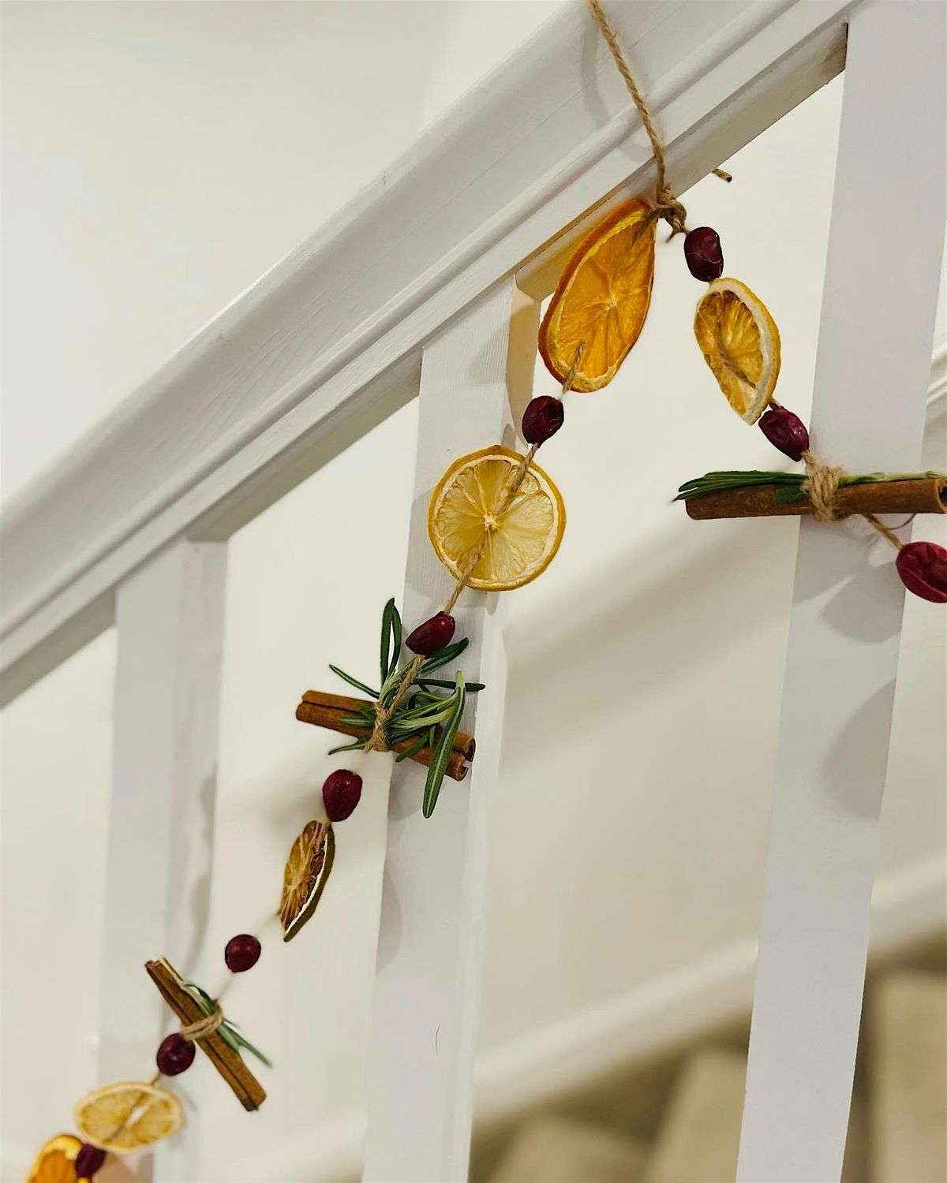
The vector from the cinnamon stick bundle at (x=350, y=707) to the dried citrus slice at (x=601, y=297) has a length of 19.6 centimeters.
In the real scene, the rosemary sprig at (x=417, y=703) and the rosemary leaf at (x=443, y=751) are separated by 3.0 centimeters, point to point.
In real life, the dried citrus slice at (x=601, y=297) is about 8.0 centimeters long.
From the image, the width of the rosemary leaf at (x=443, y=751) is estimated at 0.6 centimeters.
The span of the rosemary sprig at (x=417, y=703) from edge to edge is 6.0 centimeters.
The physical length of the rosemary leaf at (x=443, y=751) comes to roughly 5.7 centimeters.
